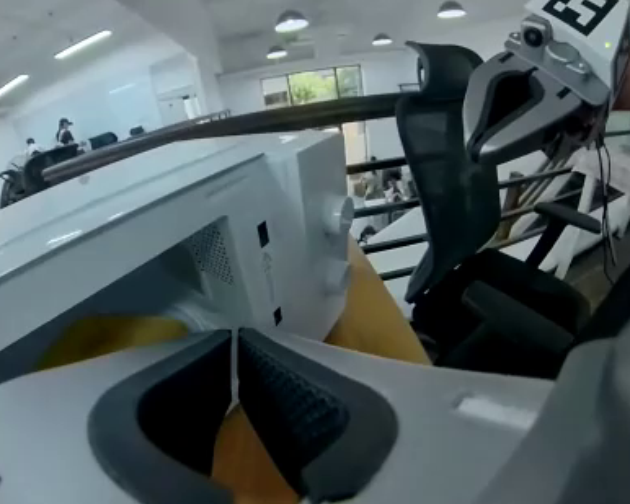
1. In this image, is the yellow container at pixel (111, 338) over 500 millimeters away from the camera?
No.
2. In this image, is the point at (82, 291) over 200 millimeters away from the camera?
No.
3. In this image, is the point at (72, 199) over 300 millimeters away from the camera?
No.
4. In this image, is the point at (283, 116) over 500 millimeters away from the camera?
Yes.
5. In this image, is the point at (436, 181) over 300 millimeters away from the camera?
Yes.
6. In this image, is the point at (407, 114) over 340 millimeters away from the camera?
Yes.
